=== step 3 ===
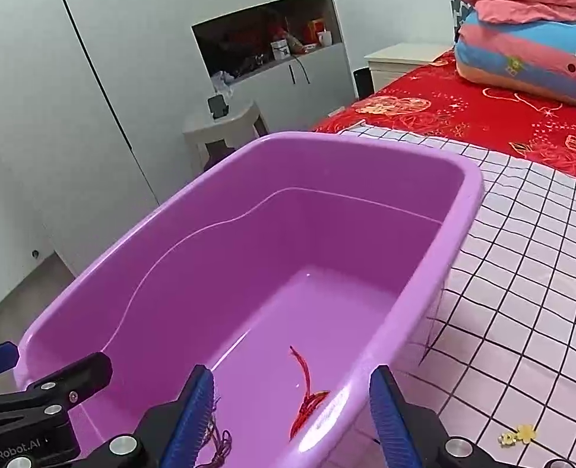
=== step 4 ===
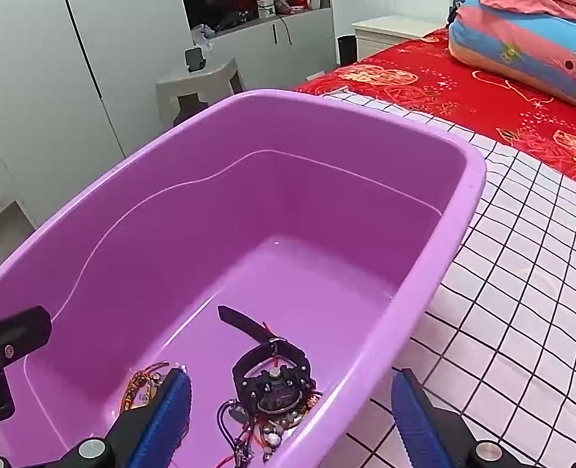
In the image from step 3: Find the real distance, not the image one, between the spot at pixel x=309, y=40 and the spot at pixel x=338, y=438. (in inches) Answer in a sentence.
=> The direct distance between the spot at pixel x=309, y=40 and the spot at pixel x=338, y=438 works out to 98.7 inches.
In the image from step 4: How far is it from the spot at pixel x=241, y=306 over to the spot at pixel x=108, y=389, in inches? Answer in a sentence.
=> The vector from the spot at pixel x=241, y=306 to the spot at pixel x=108, y=389 has a length of 6.7 inches.
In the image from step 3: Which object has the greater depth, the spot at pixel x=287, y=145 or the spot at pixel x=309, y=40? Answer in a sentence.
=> Looking at the spot at pixel x=287, y=145 and the spot at pixel x=309, y=40, the one further back is the spot at pixel x=309, y=40.
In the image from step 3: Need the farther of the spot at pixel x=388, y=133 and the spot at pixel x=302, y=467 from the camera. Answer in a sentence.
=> As for the spot at pixel x=388, y=133 and the spot at pixel x=302, y=467, the farther away is the spot at pixel x=388, y=133.
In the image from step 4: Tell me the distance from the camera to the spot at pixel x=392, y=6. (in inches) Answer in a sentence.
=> Seen from the camera, the spot at pixel x=392, y=6 lies at a depth of 70.2 inches.
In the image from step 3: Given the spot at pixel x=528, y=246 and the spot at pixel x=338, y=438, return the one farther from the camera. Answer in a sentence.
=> Ranking the spot at pixel x=528, y=246 and the spot at pixel x=338, y=438 by depth, the farther comes out as the spot at pixel x=528, y=246.
